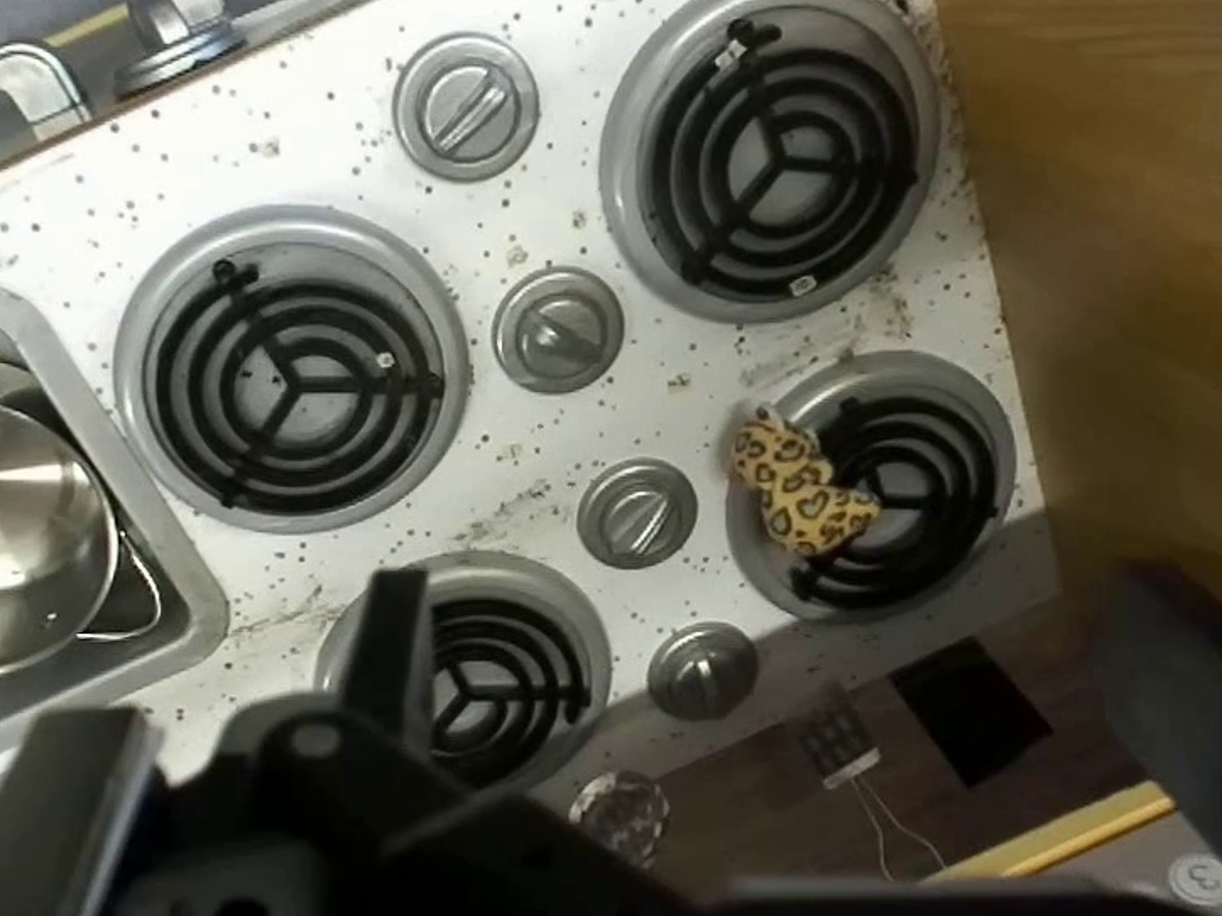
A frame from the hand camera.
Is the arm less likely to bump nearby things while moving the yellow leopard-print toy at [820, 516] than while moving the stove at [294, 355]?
yes
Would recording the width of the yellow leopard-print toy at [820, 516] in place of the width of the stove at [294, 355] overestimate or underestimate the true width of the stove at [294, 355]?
underestimate
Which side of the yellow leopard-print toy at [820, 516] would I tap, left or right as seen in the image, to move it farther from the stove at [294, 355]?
left
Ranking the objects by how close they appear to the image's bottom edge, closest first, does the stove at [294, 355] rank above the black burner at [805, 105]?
yes
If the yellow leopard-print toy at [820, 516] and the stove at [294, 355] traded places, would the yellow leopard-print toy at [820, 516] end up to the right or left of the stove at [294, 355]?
left
